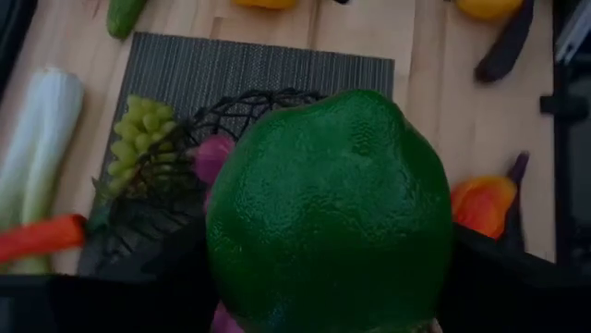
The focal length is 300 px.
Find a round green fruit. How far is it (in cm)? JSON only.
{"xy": [329, 208], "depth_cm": 6.3}
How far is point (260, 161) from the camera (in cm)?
6.6
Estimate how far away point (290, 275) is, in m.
0.066
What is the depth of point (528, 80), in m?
0.404
